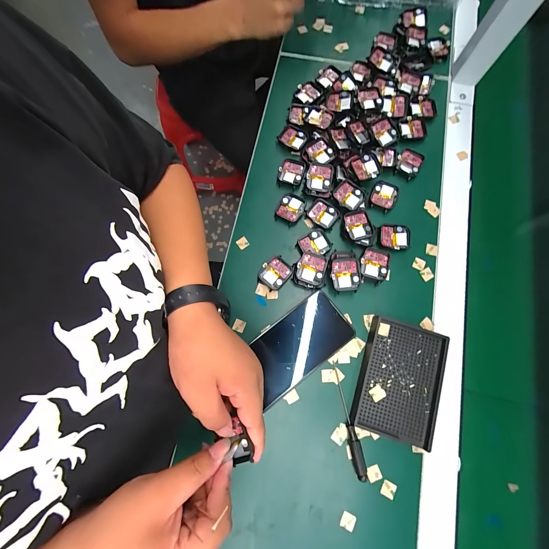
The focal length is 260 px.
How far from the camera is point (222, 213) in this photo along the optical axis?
1182 mm

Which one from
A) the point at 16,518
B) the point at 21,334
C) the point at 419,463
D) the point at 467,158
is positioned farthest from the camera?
the point at 467,158

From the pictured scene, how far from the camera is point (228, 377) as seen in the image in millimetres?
229

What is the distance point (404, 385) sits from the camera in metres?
0.322

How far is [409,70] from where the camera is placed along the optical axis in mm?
437

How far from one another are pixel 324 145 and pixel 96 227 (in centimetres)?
34.0

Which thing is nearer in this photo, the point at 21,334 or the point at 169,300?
the point at 21,334

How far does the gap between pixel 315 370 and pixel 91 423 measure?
242mm

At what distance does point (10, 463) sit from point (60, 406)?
0.117ft

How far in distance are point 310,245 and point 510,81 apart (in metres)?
0.437

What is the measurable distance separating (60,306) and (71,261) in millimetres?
29

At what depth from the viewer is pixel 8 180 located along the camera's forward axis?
14.3 centimetres

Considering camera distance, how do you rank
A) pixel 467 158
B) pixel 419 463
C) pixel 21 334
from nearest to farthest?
pixel 21 334 < pixel 419 463 < pixel 467 158

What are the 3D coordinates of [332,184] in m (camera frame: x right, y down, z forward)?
(0.088, -0.137, 0.393)

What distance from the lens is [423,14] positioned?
457 millimetres

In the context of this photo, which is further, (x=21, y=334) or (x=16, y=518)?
(x=16, y=518)

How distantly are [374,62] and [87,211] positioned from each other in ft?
1.653

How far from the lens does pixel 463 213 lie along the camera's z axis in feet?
1.597

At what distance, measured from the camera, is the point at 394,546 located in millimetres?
292

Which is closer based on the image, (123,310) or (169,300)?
(123,310)

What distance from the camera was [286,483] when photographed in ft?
1.020

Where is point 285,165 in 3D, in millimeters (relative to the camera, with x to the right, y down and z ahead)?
(18, -170, 405)

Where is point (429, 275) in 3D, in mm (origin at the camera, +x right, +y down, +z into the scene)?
(219, 1, 367)
